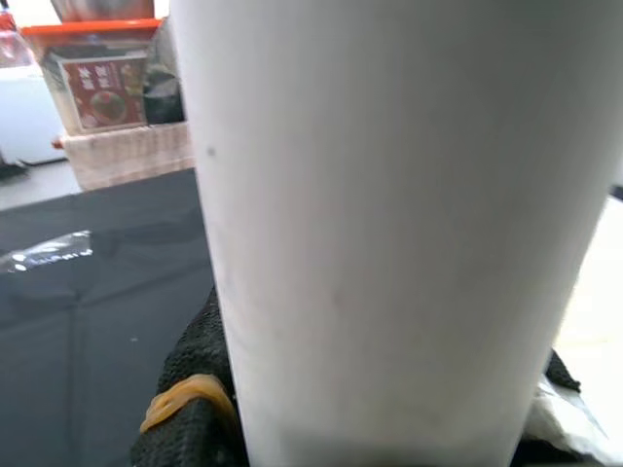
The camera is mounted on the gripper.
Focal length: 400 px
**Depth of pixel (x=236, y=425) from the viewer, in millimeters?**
Pixel (x=236, y=425) sits about 66 mm away.

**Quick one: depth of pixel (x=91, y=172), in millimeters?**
Its depth is about 1100 mm.

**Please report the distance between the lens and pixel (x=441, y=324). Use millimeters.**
It's roughly 50 mm from the lens.

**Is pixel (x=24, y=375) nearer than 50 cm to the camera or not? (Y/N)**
Y

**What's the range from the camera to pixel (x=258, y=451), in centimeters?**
Roughly 7 cm from the viewpoint.

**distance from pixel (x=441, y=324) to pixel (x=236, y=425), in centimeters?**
Looks like 4 cm.

